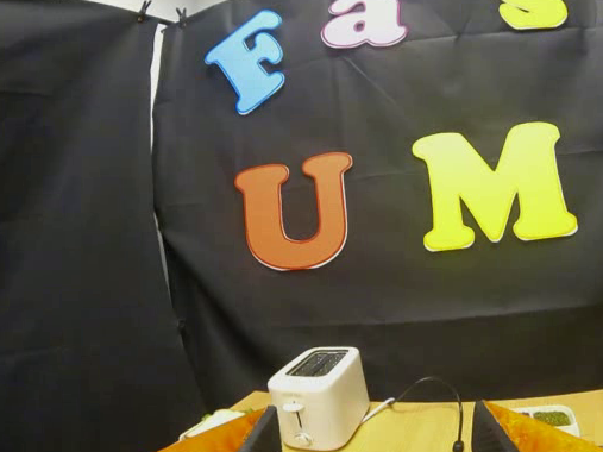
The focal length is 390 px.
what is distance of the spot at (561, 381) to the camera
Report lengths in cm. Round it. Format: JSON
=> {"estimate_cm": 61}
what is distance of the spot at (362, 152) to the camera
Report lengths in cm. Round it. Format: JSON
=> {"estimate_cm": 82}
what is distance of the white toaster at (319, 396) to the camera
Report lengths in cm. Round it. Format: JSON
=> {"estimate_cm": 53}
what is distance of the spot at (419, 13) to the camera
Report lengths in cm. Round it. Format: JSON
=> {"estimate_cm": 79}
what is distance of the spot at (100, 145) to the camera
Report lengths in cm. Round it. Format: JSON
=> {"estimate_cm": 91}
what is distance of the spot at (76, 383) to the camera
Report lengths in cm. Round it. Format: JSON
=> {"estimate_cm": 73}
